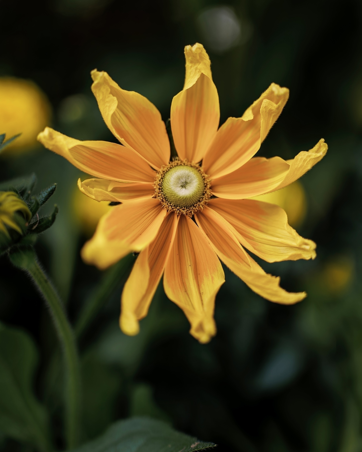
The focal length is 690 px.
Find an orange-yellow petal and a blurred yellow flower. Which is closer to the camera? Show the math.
Orange-yellow petal: pixel (194, 278), depth ≈ 24.1 cm
Blurred yellow flower: pixel (289, 202), depth ≈ 35.0 cm
Compare the depths: 24.1 < 35.0
Answer: orange-yellow petal
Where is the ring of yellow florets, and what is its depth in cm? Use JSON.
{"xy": [182, 187], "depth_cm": 25.1}
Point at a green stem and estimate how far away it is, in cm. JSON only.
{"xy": [63, 338], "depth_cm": 25.3}
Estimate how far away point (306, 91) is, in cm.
46.5
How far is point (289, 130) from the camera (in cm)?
45.0
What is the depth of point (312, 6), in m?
0.468
